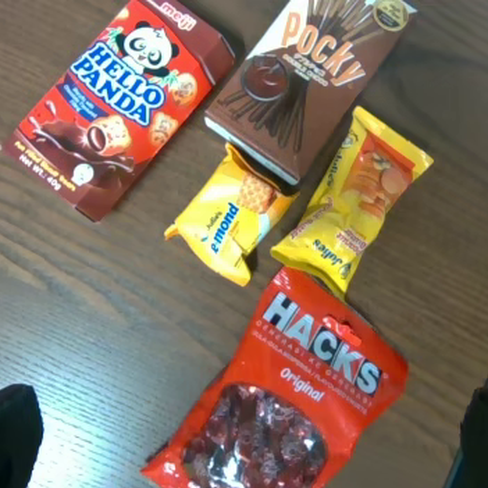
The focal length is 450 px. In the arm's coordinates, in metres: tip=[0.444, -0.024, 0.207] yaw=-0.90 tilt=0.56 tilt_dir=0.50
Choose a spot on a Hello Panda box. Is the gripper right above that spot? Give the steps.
Hello Panda box: at (88, 139)
Where the gripper would land: (210, 330)
Error right in the image ≈ -0.077 m
Error up in the image ≈ 0.116 m
Image right, in the arm's axes = (cos(yaw), sin(yaw)) = (cos(-0.90), sin(-0.90)) = (0.622, -0.783)
Image up, in the arm's axes = (-sin(yaw), cos(yaw)) = (0.783, 0.622)
Move = error right × image right + error up × image up = -0.077 × (0.622, -0.783) + 0.116 × (0.783, 0.622) = (0.043, 0.132) m
New position = tip + move = (0.444, -0.024) + (0.043, 0.132) = (0.487, 0.108) m
Distance to move = √(0.043² + 0.132²) = 0.139 m
Lined up (within 0.02 m)? 0.139 ≥ 0.02, so no
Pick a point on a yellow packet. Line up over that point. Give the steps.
Yellow packet: at (378, 164)
Where the gripper would land: (210, 330)
Error right in the image ≈ 0.105 m
Error up in the image ≈ 0.110 m
Image right, in the arm's axes = (cos(yaw), sin(yaw)) = (cos(-0.90), sin(-0.90)) = (0.622, -0.783)
Image up, in the arm's axes = (-sin(yaw), cos(yaw)) = (0.783, 0.622)
Move = error right × image right + error up × image up = 0.105 × (0.622, -0.783) + 0.110 × (0.783, 0.622) = (0.151, -0.014) m
New position = tip + move = (0.444, -0.024) + (0.151, -0.014) = (0.595, -0.038) m
Distance to move = √(0.151² + (-0.014)²) = 0.152 m
Lined up to begin with (within 0.02 m)? 0.152 ≥ 0.02, so no
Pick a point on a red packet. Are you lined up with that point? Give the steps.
Red packet: at (310, 381)
Where the gripper would land: (210, 330)
Error right in the image ≈ 0.062 m
Error up in the image ≈ -0.028 m
Image right, in the arm's axes = (cos(yaw), sin(yaw)) = (cos(-0.90), sin(-0.90)) = (0.622, -0.783)
Image up, in the arm's axes = (-sin(yaw), cos(yaw)) = (0.783, 0.622)
Move = error right × image right + error up × image up = 0.062 × (0.622, -0.783) + (-0.028) × (0.783, 0.622) = (0.017, -0.066) m
New position = tip + move = (0.444, -0.024) + (0.017, -0.066) = (0.461, -0.090) m
Distance to move = √(0.017² + (-0.066)²) = 0.068 m
Lined up (within 0.02 m)? 0.068 ≥ 0.02, so no
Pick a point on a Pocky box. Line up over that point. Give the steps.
Pocky box: at (287, 98)
Where the gripper would land: (210, 330)
Error right in the image ≈ 0.046 m
Error up in the image ≈ 0.154 m
Image right, in the arm's axes = (cos(yaw), sin(yaw)) = (cos(-0.90), sin(-0.90)) = (0.622, -0.783)
Image up, in the arm's axes = (-sin(yaw), cos(yaw)) = (0.783, 0.622)
Move = error right × image right + error up × image up = 0.046 × (0.622, -0.783) + 0.154 × (0.783, 0.622) = (0.149, 0.060) m
New position = tip + move = (0.444, -0.024) + (0.149, 0.060) = (0.593, 0.036) m
Distance to move = √(0.149² + 0.060²) = 0.161 m
Lined up to begin with (within 0.02 m)? 0.161 ≥ 0.02, so no
